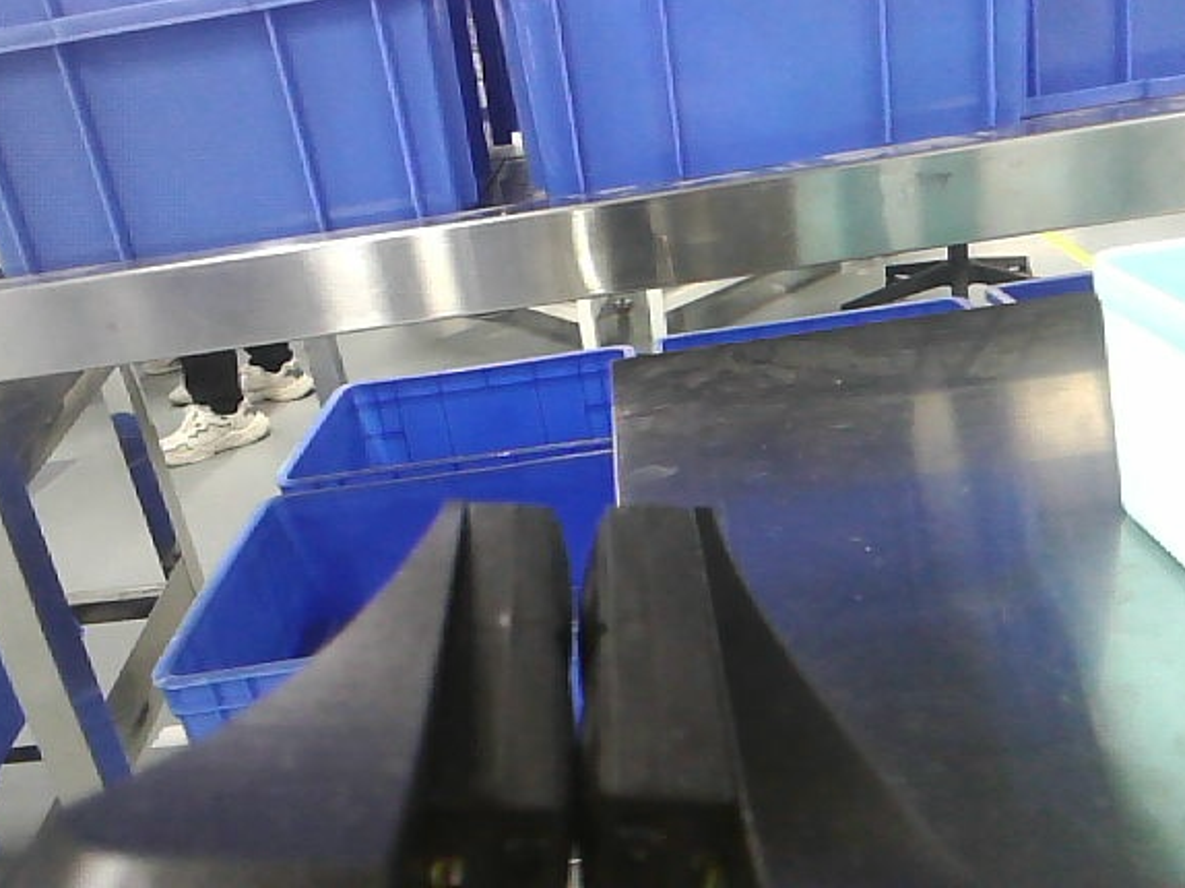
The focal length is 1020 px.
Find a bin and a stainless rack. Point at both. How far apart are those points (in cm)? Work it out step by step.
Bin: at (1171, 395), depth ~ 33.4 cm
Stainless rack: at (529, 257), depth ~ 62.1 cm
Offset across the image ~ 22.4 cm
Depth offset = 62.1 - 33.4 = 28.7 cm
Straight-line distance = sqrt(offset across the image**2 + depth offset**2) = sqrt(22.4**2 + 28.7**2) = 36.4 cm
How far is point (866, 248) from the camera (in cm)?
61.0
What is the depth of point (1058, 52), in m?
0.726
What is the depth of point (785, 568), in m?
0.397
